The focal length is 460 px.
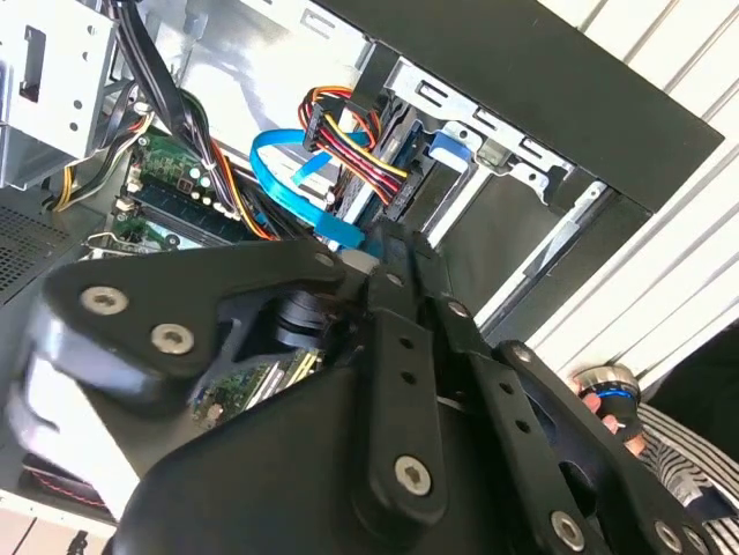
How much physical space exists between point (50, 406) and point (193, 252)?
36mm

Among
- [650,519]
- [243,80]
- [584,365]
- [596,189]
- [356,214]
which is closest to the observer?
[650,519]

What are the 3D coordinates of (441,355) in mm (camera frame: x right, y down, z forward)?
(19, 21, 117)

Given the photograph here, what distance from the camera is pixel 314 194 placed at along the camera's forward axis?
14.41 inches

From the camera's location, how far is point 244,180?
304mm

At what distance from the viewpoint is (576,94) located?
0.162 meters

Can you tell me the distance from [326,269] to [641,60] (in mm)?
316

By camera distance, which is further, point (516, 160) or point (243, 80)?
point (243, 80)

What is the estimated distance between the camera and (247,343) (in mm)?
104

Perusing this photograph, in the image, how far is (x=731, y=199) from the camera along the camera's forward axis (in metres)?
0.360

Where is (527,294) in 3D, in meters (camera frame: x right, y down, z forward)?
(0.073, 0.009, 0.209)

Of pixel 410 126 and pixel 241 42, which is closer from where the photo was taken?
pixel 410 126

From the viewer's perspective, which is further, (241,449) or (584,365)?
(584,365)

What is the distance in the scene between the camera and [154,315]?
0.246 ft

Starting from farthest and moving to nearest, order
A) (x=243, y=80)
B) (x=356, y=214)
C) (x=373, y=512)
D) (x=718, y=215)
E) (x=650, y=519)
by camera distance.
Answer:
(x=718, y=215)
(x=243, y=80)
(x=356, y=214)
(x=650, y=519)
(x=373, y=512)

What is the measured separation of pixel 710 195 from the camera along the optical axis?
1.181ft

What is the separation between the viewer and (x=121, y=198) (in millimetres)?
348

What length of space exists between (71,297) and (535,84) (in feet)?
0.512

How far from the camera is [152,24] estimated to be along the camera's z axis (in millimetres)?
257

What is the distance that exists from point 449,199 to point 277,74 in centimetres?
18.8

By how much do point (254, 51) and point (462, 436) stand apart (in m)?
0.310

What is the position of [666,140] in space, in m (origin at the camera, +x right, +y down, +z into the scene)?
(0.112, -0.050, 0.169)

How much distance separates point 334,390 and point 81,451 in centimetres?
4.1
